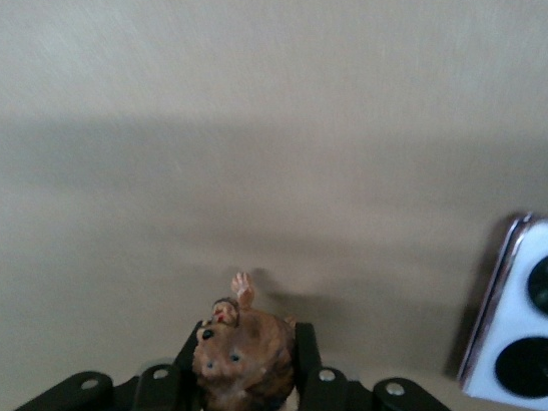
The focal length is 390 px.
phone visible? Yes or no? yes
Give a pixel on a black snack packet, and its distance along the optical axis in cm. black snack packet not visible
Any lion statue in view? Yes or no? yes
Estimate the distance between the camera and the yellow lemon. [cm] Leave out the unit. not in frame
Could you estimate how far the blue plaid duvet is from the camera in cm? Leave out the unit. not in the image
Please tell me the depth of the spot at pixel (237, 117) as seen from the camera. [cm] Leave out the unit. 16.2
